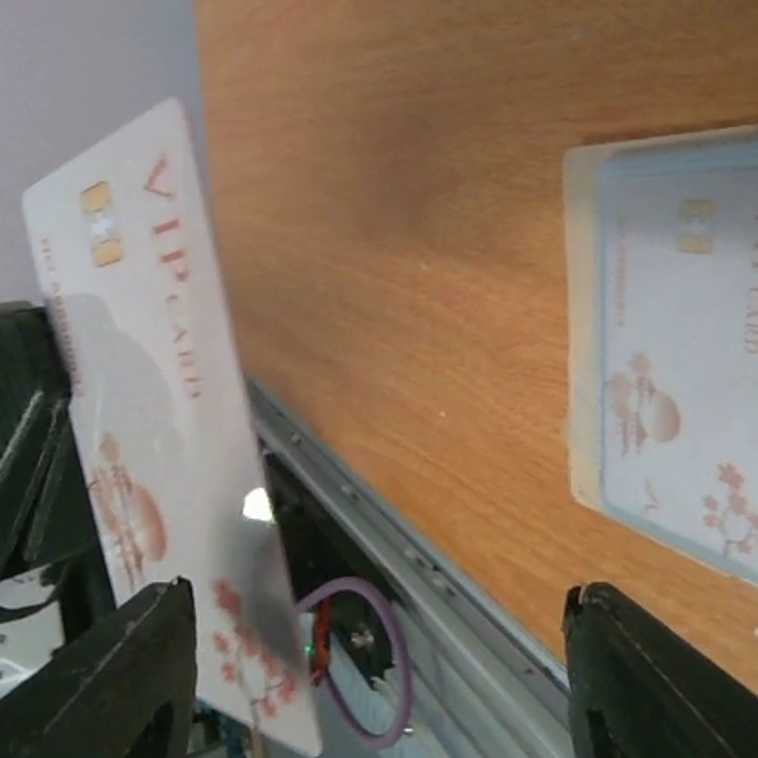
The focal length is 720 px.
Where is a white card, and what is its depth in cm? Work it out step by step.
Position in the image: (116, 225)
Edges: (101, 144), (226, 711)
Span in the image = √((226 − 101)² + (711 − 144)²) = 581 px
True span ≈ 8.5 cm
Distance from the camera = focal length × true span / span in the image = 720 × 8.5 / 581 = 10.5 cm
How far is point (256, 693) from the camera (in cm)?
10.1
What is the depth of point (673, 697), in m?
0.063
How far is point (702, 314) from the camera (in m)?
0.157
